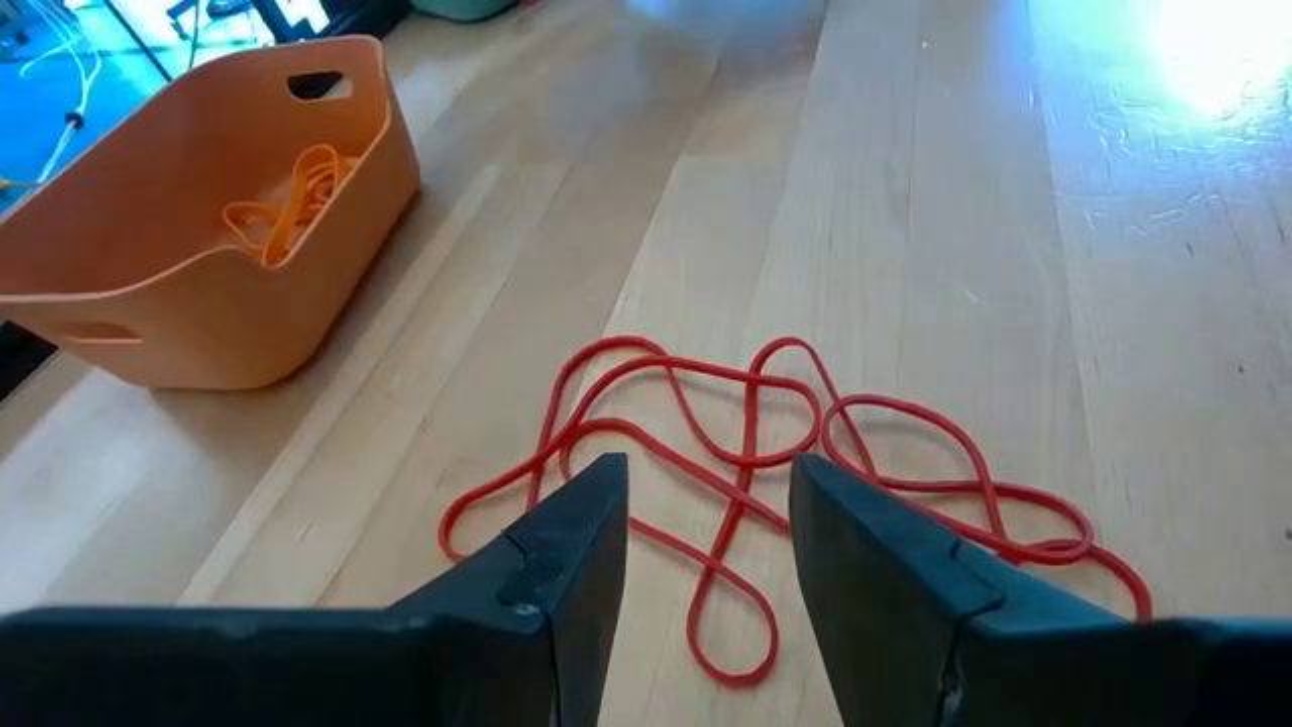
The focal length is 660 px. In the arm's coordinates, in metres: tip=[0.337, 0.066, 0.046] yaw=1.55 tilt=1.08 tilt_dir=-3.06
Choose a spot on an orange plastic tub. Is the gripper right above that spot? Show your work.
Orange plastic tub: at (239, 128)
Spot straight below the gripper: (744, 612)
Error right in the picture ~ -0.203 m
Error up in the picture ~ 0.217 m
Picture right, in the arm's axes = (cos(yaw), sin(yaw)) = (cos(1.55), sin(1.55)) = (0.021, 1.000)
Picture up, in the arm's axes = (-sin(yaw), cos(yaw)) = (-1.000, 0.021)
Move = error right * picture right + error up * picture up = -0.203 * (0.021, 1.000) + 0.217 * (-1.000, 0.021) = (-0.221, -0.198) m
Goal = tip + move = (0.337, 0.066) + (-0.221, -0.198) = (0.116, -0.132) m
Distance to move = sqrt((-0.221)**2 + (-0.198)**2) = 0.297 m
Lined up (within 0.02 m)? 0.297 >= 0.02, so no
